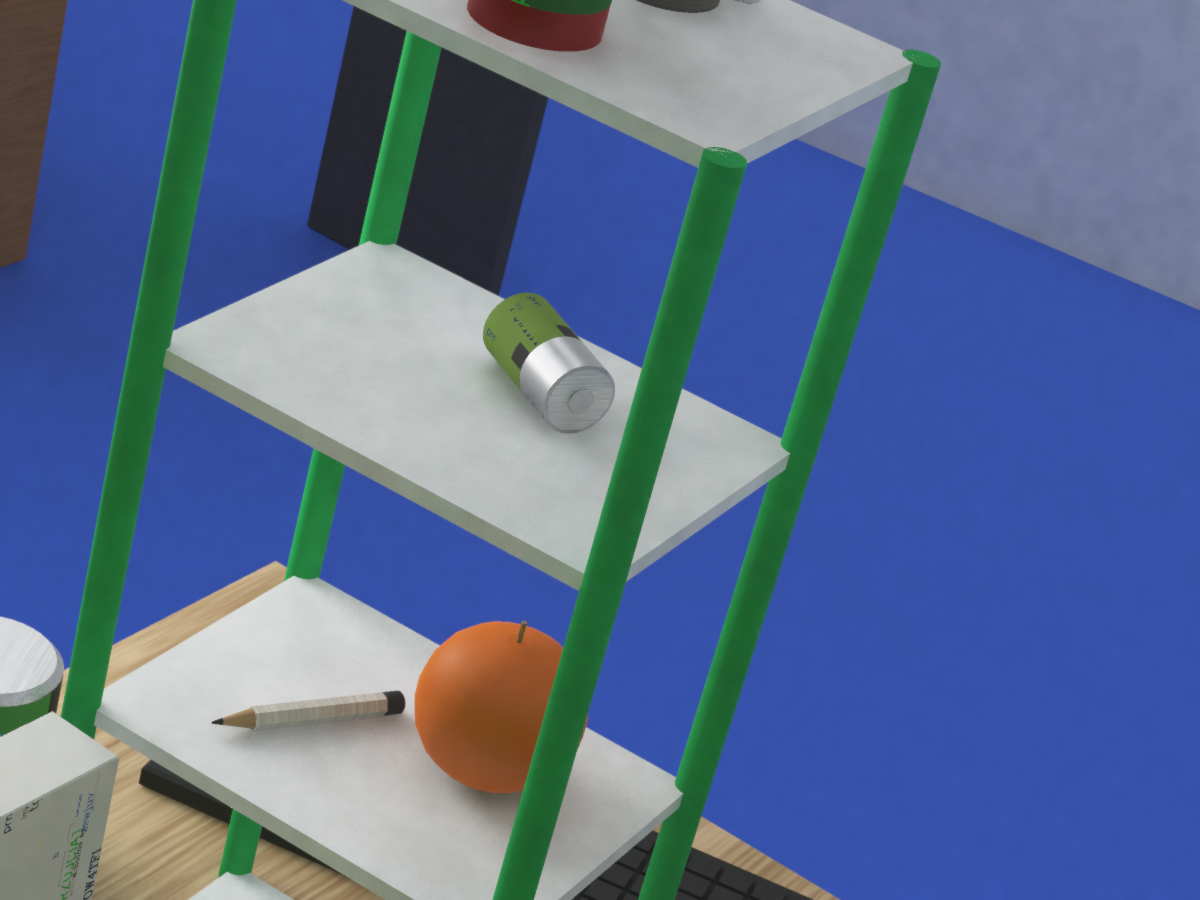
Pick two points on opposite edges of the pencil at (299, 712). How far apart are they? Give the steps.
Real size: about 9.1 cm
Opposite edges: (212, 722), (404, 701)
Apparent size = sqrt((404 - 212)^2 + (722 - 701)^2) = 193 px
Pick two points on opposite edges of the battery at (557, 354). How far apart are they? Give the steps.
Real size: about 3.2 cm
Opposite edges: (519, 387), (578, 337)
Apparent size = sqrt((578 - 519)^2 + (387 - 337)^2) = 77 px
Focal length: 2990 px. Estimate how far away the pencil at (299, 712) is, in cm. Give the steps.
Distance from the camera = focal length * real size / apparent size = 2990 * 9.1 / 193 = 141.0 cm
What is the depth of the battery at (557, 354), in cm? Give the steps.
Distance from the camera = focal length * real size / apparent size = 2990 * 3.2 / 77 = 124.3 cm
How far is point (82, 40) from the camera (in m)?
4.295
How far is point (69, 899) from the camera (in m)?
1.304
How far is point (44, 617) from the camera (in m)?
3.044
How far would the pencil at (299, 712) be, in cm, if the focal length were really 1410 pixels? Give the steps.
Distance from the camera = focal length * real size / apparent size = 1410 * 9.1 / 193 = 66.5 cm
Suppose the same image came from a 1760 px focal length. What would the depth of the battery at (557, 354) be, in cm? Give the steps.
Distance from the camera = focal length * real size / apparent size = 1760 * 3.2 / 77 = 73.1 cm
